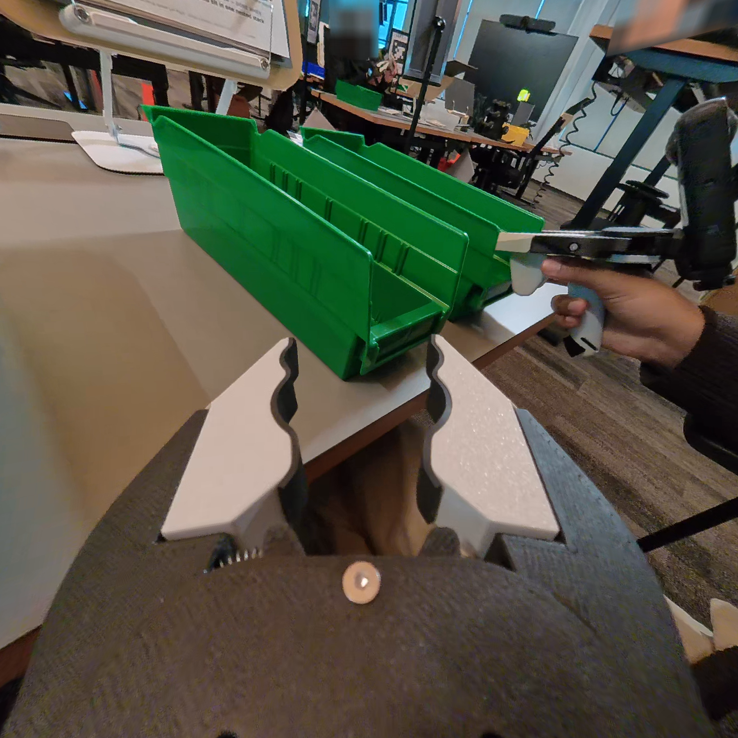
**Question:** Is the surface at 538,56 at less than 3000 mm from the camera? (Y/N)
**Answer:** N

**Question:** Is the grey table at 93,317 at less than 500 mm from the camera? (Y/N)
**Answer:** Y

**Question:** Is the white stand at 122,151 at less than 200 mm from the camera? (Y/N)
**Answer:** N

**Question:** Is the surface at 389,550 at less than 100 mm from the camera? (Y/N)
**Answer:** N

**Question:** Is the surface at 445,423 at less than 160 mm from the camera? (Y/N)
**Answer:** Y

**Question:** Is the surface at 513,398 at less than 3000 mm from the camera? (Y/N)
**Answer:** Y

